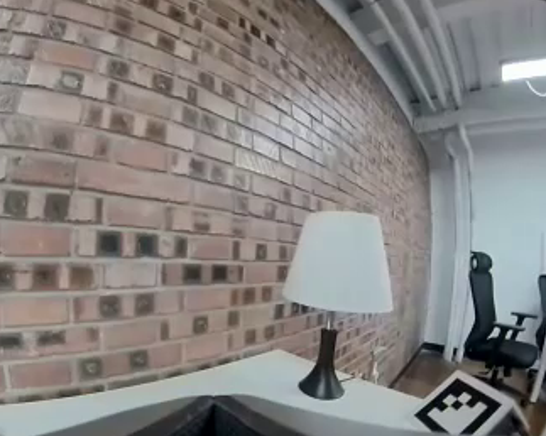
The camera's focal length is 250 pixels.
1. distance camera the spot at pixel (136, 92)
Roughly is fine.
Roughly 45 centimeters.
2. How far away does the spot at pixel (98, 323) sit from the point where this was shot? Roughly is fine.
Roughly 35 centimeters.
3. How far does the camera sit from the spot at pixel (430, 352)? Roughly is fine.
Roughly 268 centimeters.
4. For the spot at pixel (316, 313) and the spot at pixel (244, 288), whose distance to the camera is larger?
The spot at pixel (316, 313).
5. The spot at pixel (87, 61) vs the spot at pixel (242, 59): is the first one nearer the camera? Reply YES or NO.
YES.
